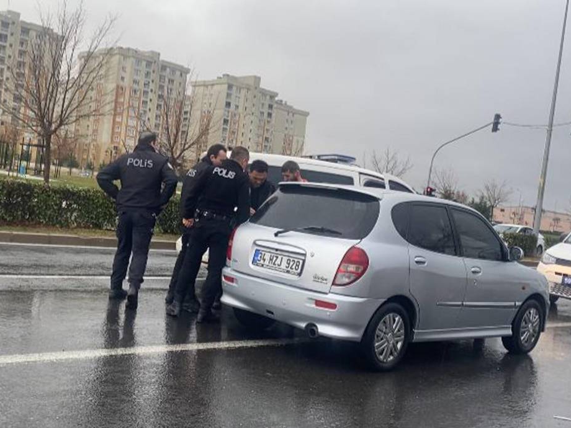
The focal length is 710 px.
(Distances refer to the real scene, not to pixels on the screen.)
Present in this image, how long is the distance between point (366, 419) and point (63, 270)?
6.21m

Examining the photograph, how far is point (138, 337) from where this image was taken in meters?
6.40

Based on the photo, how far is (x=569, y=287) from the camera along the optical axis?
38.1 feet

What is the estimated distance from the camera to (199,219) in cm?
721

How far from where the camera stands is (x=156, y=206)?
7.67m

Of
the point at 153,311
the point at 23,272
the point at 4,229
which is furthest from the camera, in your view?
the point at 4,229

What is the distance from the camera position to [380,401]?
539 cm

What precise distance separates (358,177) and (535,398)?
5.01 meters

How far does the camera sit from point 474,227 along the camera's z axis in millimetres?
7396

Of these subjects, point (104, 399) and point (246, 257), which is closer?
point (104, 399)

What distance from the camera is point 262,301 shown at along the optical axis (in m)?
6.42

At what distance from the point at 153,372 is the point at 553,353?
495 centimetres

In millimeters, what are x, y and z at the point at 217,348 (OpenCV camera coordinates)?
(-608, 1201, 6366)

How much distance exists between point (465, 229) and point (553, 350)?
2.25 meters

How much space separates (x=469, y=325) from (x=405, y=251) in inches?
51.6

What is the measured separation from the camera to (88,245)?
14.0 meters

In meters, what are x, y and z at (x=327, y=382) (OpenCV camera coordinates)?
(0.33, 1.35, 5.70)

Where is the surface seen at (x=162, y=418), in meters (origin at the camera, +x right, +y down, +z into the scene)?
(-0.76, 1.26, 4.40)

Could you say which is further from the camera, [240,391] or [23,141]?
[23,141]

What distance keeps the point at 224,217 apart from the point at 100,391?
9.04 ft

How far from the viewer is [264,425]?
4495mm

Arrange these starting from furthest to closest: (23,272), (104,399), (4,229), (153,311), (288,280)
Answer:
(4,229) → (23,272) → (153,311) → (288,280) → (104,399)

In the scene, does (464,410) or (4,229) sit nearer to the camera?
(464,410)
